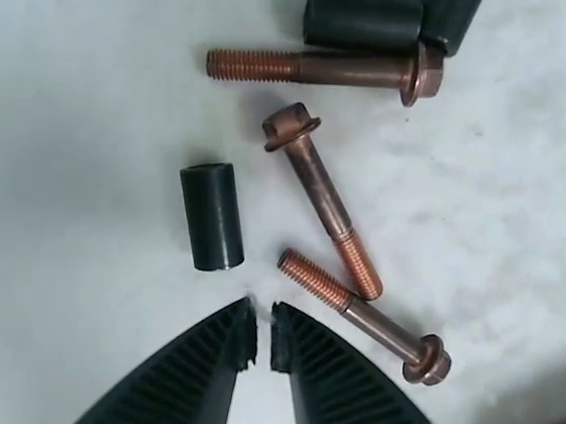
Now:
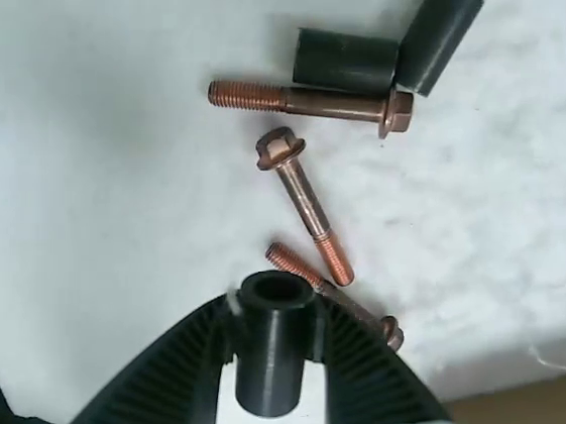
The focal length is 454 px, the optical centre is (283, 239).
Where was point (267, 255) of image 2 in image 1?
[280, 265]
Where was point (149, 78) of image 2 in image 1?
[136, 55]
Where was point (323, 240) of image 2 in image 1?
[345, 241]
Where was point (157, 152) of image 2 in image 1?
[144, 145]
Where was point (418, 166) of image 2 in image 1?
[447, 145]
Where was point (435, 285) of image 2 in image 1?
[476, 292]
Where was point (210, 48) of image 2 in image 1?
[207, 19]
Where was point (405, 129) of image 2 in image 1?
[435, 93]
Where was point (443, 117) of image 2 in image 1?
[471, 88]
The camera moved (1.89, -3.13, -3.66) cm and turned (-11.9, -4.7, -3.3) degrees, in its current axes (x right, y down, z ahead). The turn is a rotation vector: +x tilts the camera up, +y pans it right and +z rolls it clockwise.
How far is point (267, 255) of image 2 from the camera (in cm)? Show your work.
Same point in image 1: (280, 265)
Lens distortion: small
With the camera's turn undone = (280, 265) rotated by (11.9, 4.7, 3.3) degrees = (319, 171)
Shift in y = 171 - 255 = -84 px
Pixels from centre = 171 - 239 = -68 px
Depth = (focal length * move down - pixels from centre * move ahead) / shift = (454 * (-3.13) - (-68) * (-3.66)) / (-84) = (-1421.02 - 248.88) / (-84) = -1669.9 / (-84) = 19.9 cm
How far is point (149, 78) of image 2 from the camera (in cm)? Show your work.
Same point in image 1: (136, 55)
Lens distortion: small
With the camera's turn undone = (136, 55) rotated by (11.9, 4.7, 3.3) degrees = (176, -69)
Shift in y = -69 - 78 = -147 px
Pixels from centre = -69 - 239 = -308 px
Depth = (focal length * move down - pixels from centre * move ahead) / shift = (454 * (-3.13) - (-308) * (-3.66)) / (-147) = (-1421.02 - 1127.28) / (-147) = -2548.3 / (-147) = 17.3 cm
